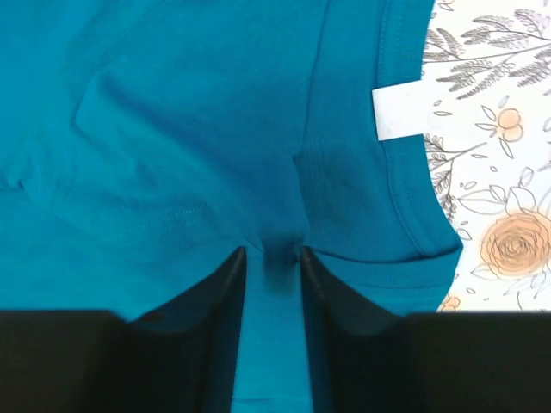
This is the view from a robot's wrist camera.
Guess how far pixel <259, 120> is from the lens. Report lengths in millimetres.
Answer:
177 mm
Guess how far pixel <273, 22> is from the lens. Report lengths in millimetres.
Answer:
164 mm
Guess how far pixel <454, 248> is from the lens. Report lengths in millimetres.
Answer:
189 mm
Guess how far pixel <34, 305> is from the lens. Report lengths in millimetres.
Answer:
225 mm
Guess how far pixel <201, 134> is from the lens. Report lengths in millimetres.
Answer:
180 mm
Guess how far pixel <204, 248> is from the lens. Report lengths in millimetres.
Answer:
200 mm
